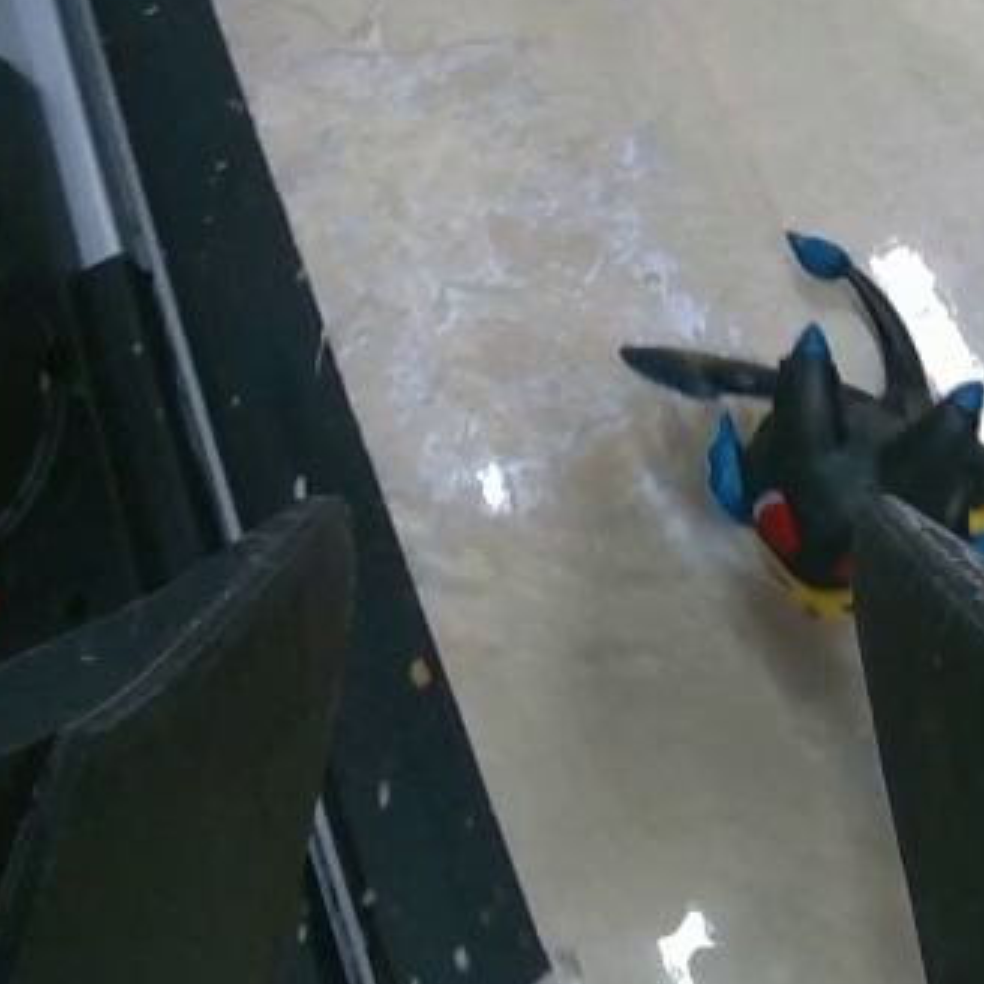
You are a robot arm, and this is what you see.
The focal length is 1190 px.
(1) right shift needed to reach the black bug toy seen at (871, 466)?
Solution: yep
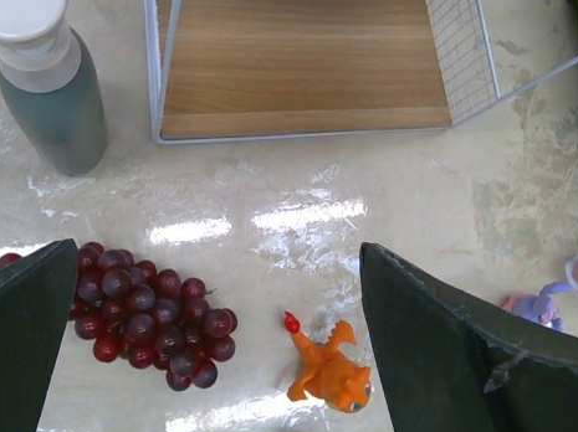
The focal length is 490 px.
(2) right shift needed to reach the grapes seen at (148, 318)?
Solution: nope
